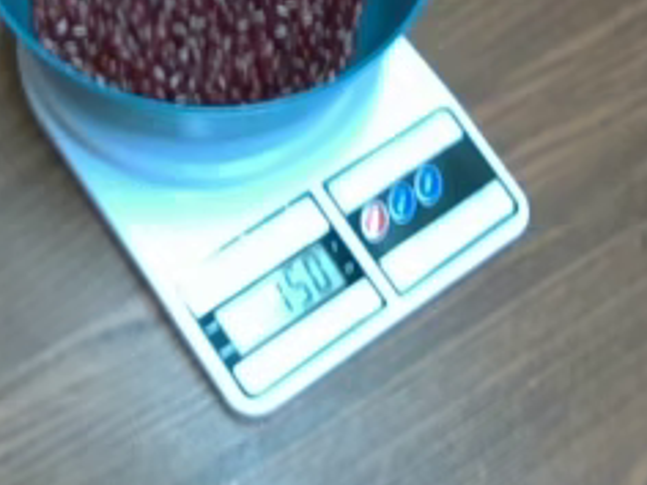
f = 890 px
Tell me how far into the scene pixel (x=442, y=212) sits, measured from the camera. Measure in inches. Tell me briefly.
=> It's 14.7 inches away.
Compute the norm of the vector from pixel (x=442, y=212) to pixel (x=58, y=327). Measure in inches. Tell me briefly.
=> 6.4 inches or so.
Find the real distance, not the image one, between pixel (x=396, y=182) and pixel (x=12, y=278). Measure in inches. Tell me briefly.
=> I get 6.3 inches.
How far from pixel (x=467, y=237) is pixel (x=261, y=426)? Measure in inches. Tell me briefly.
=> Roughly 4.5 inches.
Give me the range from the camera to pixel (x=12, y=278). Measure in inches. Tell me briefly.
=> It's 13.9 inches away.
